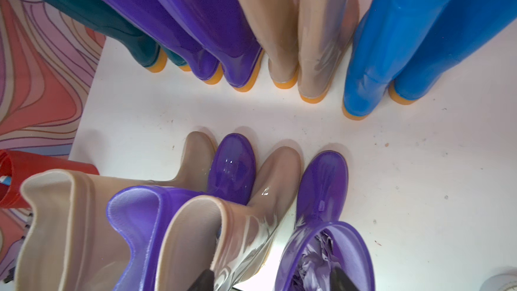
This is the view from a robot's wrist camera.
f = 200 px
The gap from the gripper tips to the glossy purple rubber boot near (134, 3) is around 0.347 metres.
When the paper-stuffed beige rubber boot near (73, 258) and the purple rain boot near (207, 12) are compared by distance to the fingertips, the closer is the paper-stuffed beige rubber boot.
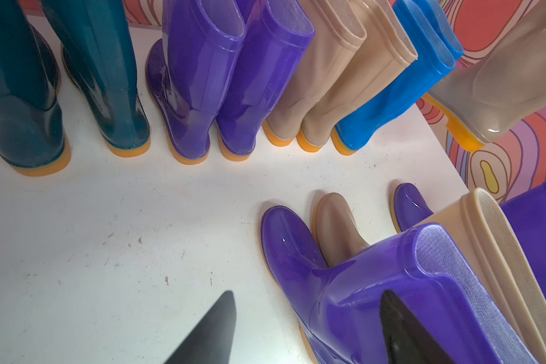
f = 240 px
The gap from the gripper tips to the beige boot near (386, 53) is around 0.331 metres.
